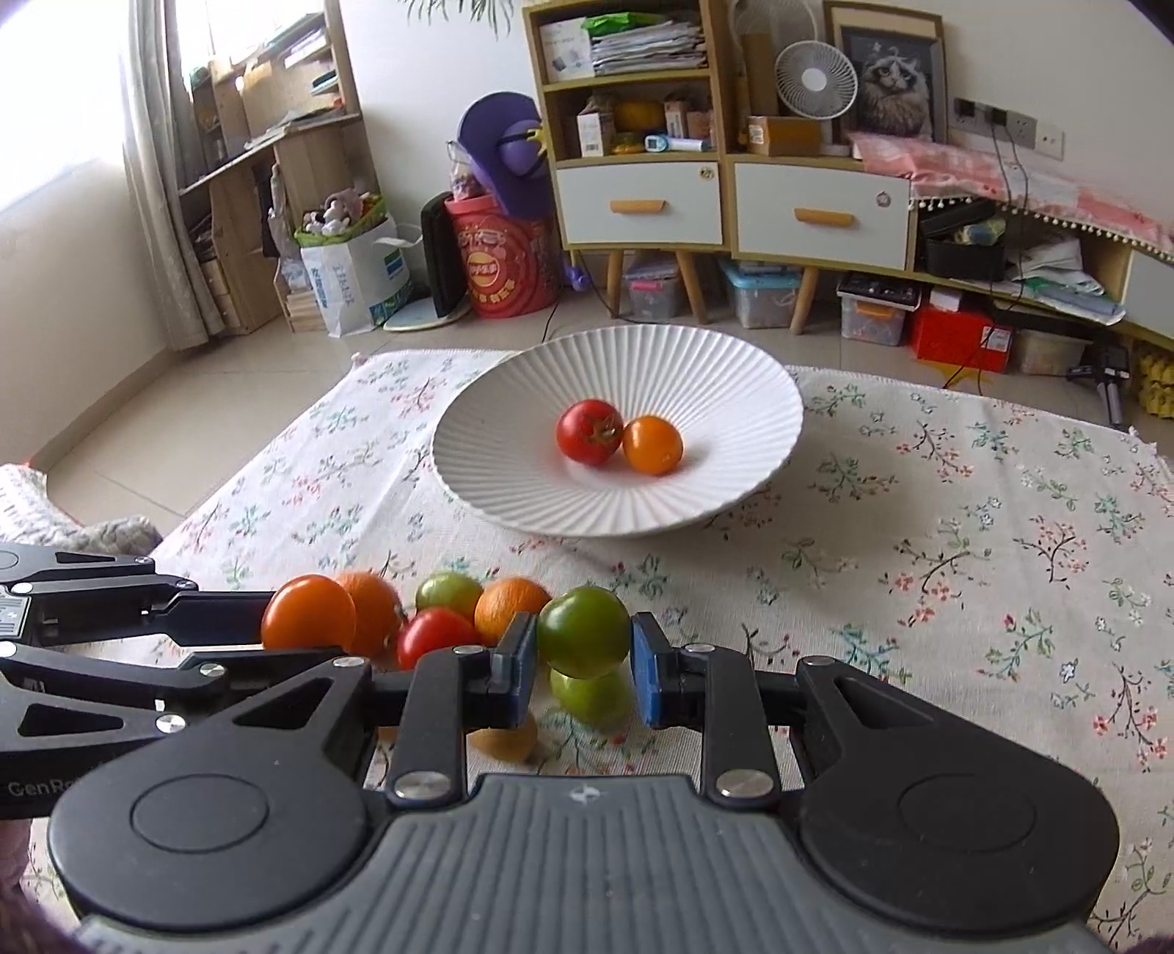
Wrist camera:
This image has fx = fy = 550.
Operator: If a second camera were placed far out along the first camera's view direction, facing back at it, which object would it see as more distant, the red tomato located at (x=588, y=432) or the green fruit located at (x=585, y=627)?
Robot: the green fruit
Operator: Moving sideways at a steady speed, the floral cloth located at (x=976, y=551) would exit the picture quickest by heading which way, left or right?
Robot: right
